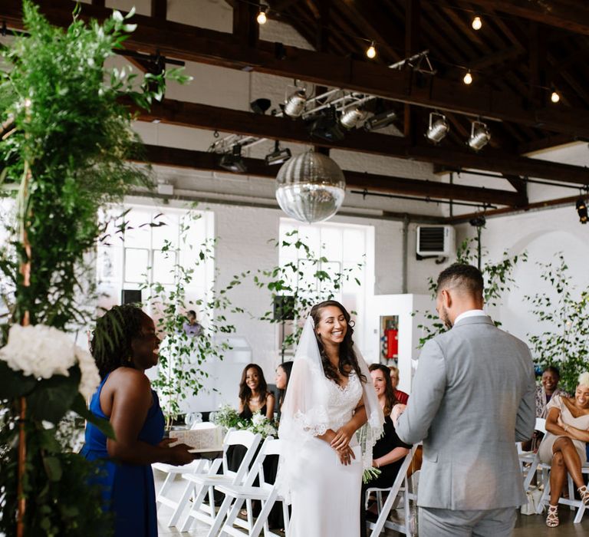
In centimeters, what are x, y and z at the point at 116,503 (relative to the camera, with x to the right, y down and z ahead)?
(-64, 85, 279)

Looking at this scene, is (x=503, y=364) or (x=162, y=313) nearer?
(x=503, y=364)

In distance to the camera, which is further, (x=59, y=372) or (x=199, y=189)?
(x=199, y=189)

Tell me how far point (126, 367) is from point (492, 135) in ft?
39.3

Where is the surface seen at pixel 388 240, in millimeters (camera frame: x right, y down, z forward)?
(1802, -537, 14852)

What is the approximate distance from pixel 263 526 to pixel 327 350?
2.21 metres

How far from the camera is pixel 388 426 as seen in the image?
235 inches

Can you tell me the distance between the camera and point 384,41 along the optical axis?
1221 cm

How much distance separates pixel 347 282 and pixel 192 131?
4303 mm

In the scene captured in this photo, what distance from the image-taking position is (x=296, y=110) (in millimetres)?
8547

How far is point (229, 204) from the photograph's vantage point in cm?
1321

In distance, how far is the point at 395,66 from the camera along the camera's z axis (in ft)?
24.7

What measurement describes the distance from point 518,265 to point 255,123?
260 inches

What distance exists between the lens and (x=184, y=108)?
349 inches

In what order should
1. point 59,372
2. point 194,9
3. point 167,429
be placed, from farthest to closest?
point 194,9 > point 167,429 > point 59,372

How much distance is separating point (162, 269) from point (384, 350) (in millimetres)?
4312

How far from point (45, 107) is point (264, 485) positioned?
4176 mm

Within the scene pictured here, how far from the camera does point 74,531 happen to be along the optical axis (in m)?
1.85

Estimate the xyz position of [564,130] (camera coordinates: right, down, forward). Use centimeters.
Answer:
(293, -150, 839)

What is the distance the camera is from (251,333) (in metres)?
13.2

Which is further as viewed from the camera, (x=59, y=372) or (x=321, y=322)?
(x=321, y=322)

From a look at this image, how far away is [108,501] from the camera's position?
1.99 m

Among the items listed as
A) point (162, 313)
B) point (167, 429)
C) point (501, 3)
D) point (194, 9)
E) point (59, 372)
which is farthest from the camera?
point (194, 9)
